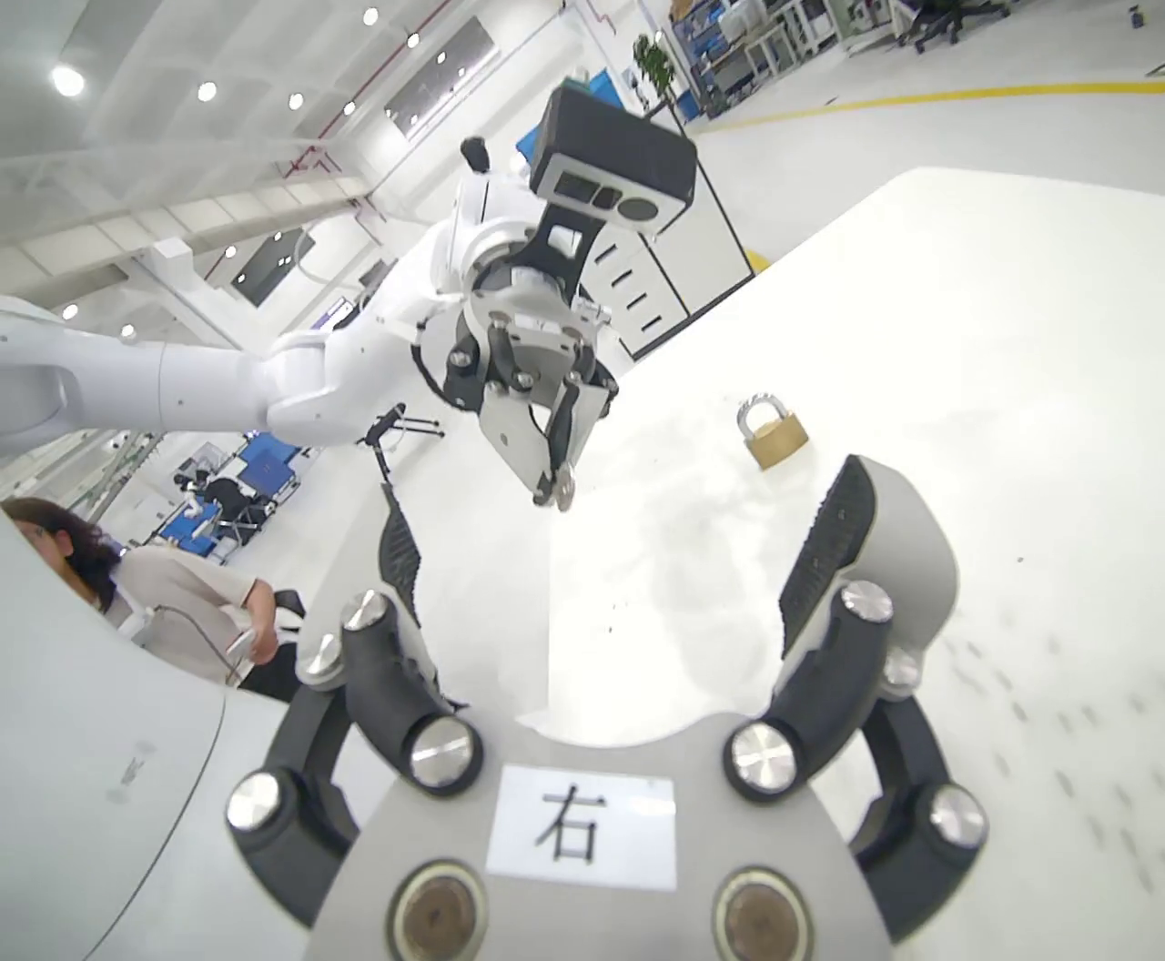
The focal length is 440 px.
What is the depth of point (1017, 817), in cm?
14.4
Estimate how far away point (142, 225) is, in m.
3.676
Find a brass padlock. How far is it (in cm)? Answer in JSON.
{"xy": [773, 431], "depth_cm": 33.4}
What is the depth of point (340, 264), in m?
5.223
